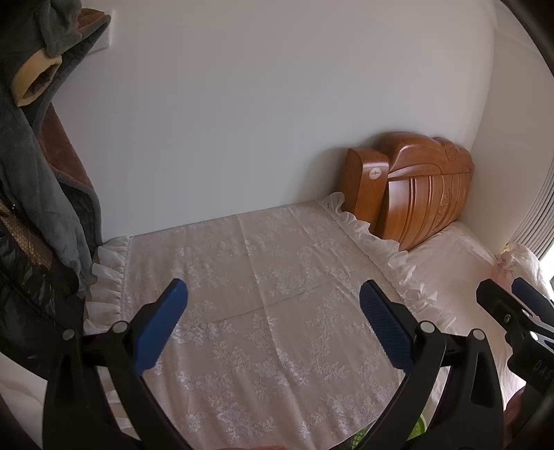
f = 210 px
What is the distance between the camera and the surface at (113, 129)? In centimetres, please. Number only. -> 33.8
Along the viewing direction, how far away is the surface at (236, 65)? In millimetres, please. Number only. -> 372
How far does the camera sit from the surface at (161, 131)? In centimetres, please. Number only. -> 39.5
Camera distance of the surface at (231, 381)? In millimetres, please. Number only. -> 269
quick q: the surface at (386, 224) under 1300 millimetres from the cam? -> yep
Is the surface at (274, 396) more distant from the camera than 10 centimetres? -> yep
